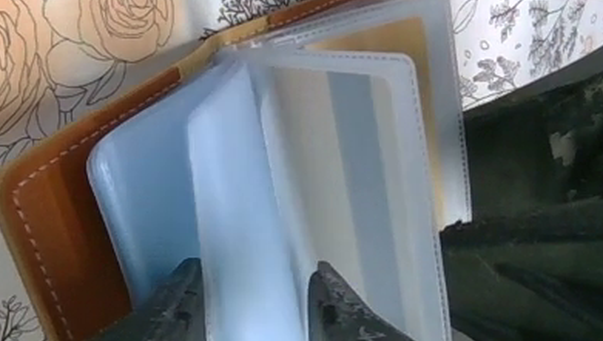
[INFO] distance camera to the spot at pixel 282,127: 6 inches.
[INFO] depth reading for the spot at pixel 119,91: 6 inches.
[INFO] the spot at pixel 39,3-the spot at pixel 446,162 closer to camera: The spot at pixel 39,3.
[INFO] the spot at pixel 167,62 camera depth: 7 inches.
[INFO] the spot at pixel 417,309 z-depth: 6 inches.
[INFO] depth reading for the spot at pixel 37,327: 6 inches.
